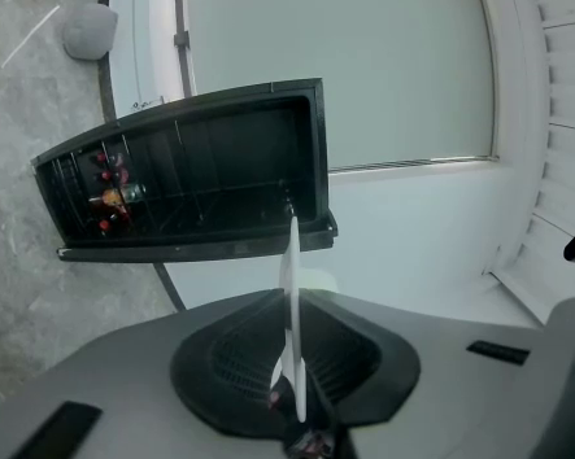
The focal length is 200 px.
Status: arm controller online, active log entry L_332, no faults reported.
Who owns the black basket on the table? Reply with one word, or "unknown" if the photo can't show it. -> Unknown
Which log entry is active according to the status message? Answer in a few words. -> Log entry L_332
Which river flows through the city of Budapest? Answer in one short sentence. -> The Danube flows through Budapest.
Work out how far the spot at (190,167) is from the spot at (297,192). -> I'd say 0.440 m.
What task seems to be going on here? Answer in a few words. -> Possibly handling a long white object over a black basket
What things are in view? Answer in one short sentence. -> There is a black shelf unit with some red items in it, a black basket and dark flat objects on a grey table, a long white object, and a grey floor.
